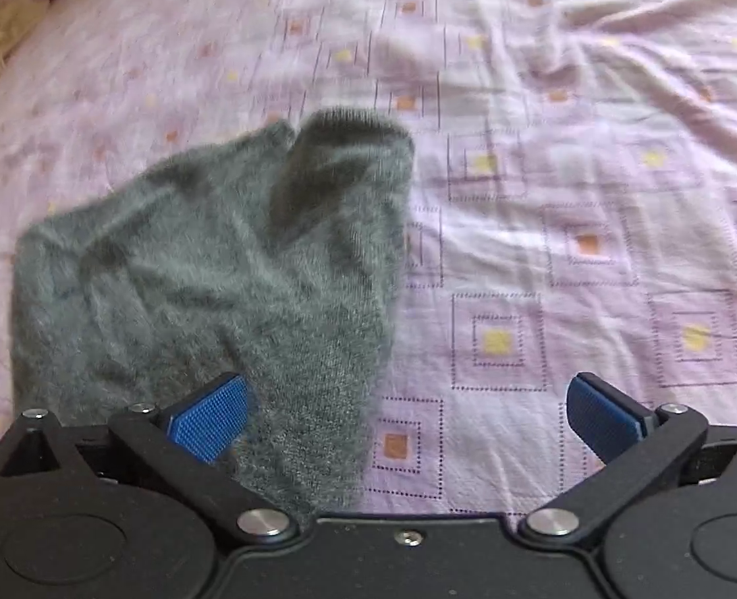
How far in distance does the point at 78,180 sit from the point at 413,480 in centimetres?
33.2

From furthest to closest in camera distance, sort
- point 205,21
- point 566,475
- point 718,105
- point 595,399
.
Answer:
point 205,21 → point 718,105 → point 566,475 → point 595,399

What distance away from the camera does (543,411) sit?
0.570ft

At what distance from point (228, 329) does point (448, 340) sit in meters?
0.086

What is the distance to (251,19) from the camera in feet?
1.099

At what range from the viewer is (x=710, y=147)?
0.180m

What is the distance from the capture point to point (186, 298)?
192 millimetres

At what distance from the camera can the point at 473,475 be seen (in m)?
0.175

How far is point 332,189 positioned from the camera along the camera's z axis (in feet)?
0.644

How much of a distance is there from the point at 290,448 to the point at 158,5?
0.486 m

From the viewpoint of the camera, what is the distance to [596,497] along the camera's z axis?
2.40 inches

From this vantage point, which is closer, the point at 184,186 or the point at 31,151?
the point at 184,186

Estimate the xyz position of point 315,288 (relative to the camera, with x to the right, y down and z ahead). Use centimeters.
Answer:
(-1.9, -0.4, 17.7)

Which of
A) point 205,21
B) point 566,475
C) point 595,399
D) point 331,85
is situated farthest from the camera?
point 205,21

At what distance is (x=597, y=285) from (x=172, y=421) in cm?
16.1

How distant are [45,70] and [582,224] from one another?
2.075 ft

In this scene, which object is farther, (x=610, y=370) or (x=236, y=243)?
(x=236, y=243)

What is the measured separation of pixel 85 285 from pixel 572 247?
0.235 meters

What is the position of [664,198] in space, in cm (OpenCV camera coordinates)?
(12.8, -4.3, 18.2)

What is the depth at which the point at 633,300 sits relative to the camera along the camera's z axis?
0.572 feet

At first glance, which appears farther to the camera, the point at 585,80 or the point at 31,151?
the point at 31,151

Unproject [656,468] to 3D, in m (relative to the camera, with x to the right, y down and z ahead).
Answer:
(0.045, 0.028, 0.066)

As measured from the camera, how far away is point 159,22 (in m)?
0.398
